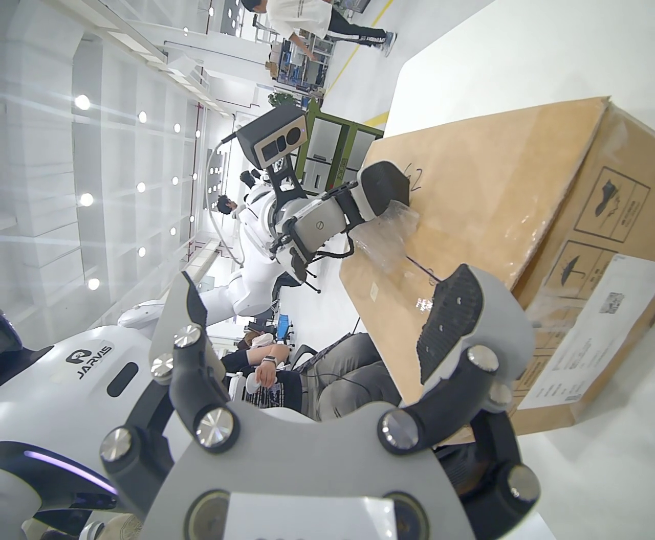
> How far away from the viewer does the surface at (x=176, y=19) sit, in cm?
455.8 centimetres
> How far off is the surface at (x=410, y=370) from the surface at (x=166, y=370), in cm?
19.5 centimetres
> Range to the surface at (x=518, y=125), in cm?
13.9 centimetres
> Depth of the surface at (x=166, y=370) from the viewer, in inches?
2.9 inches
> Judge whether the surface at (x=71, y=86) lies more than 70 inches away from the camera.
yes
